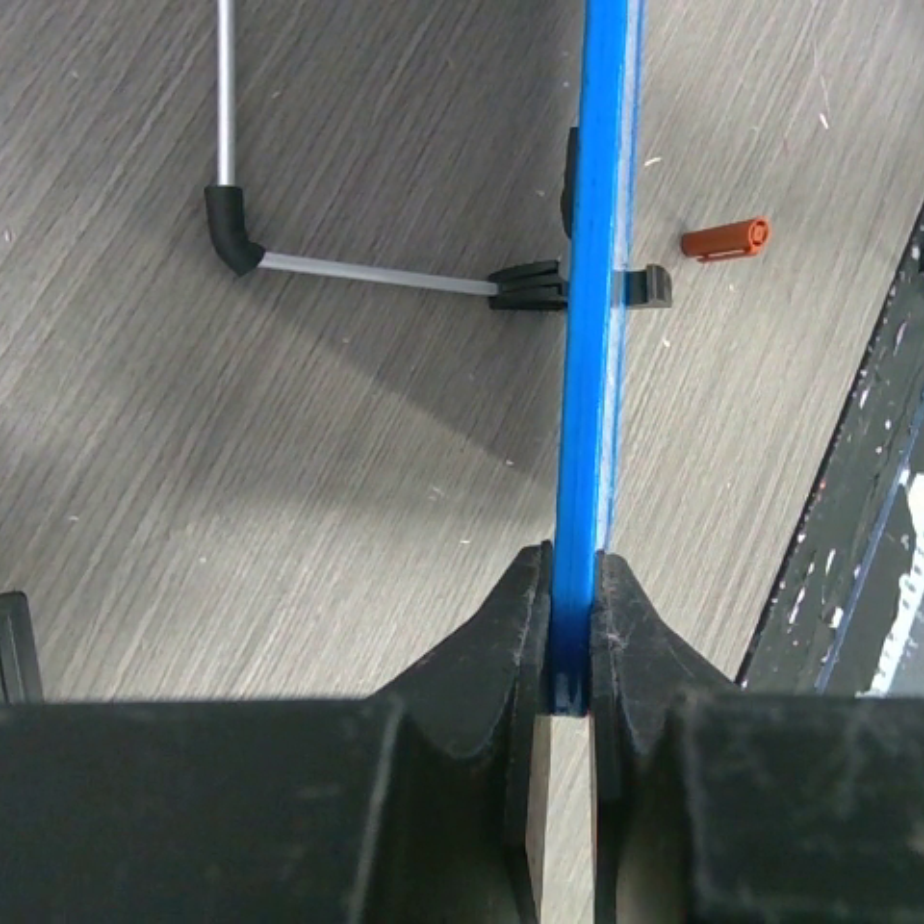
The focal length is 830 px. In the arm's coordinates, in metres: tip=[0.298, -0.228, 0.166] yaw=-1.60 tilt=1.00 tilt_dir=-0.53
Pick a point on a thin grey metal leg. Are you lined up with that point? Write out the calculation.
Thin grey metal leg: pixel (362, 276)
Where the gripper would land if it went straight down: (293, 506)
Offset right in the picture ≈ 0.023 m
Offset up in the picture ≈ 0.076 m
Picture right, in the arm's axes = (cos(yaw), sin(yaw)) = (cos(-1.60), sin(-1.60)) = (-0.029, -1.000)
Picture up, in the arm's axes = (-sin(yaw), cos(yaw)) = (1.000, -0.029)
Move = offset right * picture right + offset up * picture up = 0.023 * (-0.029, -1.000) + 0.076 * (1.000, -0.029) = (0.075, -0.025) m
Goal = tip + move = (0.298, -0.228) + (0.075, -0.025) = (0.373, -0.253) m
Distance to move = sqrt(0.075^2 + (-0.025)^2) = 0.079 m
Lined up (within 0.02 m)? 0.079 >= 0.02, so no
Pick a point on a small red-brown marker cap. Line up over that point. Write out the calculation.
Small red-brown marker cap: pixel (724, 239)
Where the gripper would land if it went straight down: (293, 506)
Offset right in the picture ≈ 0.174 m
Offset up in the picture ≈ 0.105 m
Picture right, in the arm's axes = (cos(yaw), sin(yaw)) = (cos(-1.60), sin(-1.60)) = (-0.029, -1.000)
Picture up, in the arm's axes = (-sin(yaw), cos(yaw)) = (1.000, -0.029)
Move = offset right * picture right + offset up * picture up = 0.174 * (-0.029, -1.000) + 0.105 * (1.000, -0.029) = (0.100, -0.177) m
Goal = tip + move = (0.298, -0.228) + (0.100, -0.177) = (0.398, -0.405) m
Distance to move = sqrt(0.100^2 + (-0.177)^2) = 0.203 m
Lined up to begin with (within 0.02 m)? 0.203 >= 0.02, so no
